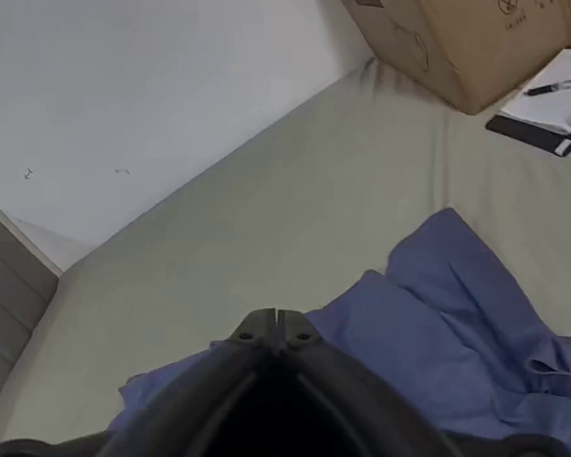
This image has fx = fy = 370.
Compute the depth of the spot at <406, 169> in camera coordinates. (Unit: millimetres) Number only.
580
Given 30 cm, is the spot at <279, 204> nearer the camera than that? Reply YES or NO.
NO
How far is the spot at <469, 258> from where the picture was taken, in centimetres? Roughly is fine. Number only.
38
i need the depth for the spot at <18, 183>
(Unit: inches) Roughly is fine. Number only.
48
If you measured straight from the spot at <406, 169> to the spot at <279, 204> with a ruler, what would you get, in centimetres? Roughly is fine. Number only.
27
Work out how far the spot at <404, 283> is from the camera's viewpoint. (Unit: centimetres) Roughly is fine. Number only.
41
